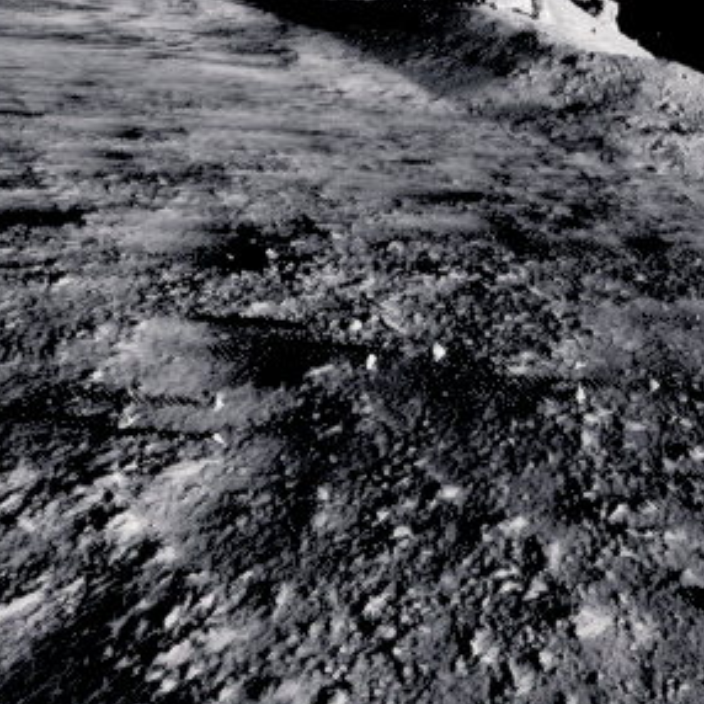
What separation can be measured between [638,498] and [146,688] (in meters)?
1.18

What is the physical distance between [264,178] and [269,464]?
4506 mm

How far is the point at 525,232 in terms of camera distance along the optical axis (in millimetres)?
5742

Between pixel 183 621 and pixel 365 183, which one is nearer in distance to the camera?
pixel 183 621

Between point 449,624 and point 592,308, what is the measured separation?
2.51 meters

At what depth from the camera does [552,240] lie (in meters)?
5.60

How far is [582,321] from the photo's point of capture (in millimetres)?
3544

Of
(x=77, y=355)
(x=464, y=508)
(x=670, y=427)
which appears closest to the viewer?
(x=464, y=508)

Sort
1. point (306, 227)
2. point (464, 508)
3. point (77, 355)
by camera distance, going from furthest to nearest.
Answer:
point (306, 227), point (77, 355), point (464, 508)

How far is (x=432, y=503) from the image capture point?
6.51 ft

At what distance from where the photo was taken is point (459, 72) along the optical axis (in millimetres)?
20906

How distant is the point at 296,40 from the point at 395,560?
24.1 m

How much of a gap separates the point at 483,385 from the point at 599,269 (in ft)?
7.53

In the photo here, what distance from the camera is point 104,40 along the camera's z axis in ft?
61.1

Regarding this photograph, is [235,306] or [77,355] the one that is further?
[235,306]

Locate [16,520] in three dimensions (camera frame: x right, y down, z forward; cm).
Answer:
(-65, 31, 186)

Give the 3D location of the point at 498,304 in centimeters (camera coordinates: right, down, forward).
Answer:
(72, -24, 378)

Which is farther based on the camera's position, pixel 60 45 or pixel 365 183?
pixel 60 45

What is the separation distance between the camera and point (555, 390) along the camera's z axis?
8.87 ft

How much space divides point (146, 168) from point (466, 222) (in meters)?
2.34

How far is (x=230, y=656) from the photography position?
1.51 meters

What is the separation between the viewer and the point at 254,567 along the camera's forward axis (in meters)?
1.75

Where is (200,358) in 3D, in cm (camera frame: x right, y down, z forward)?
(-46, 0, 276)
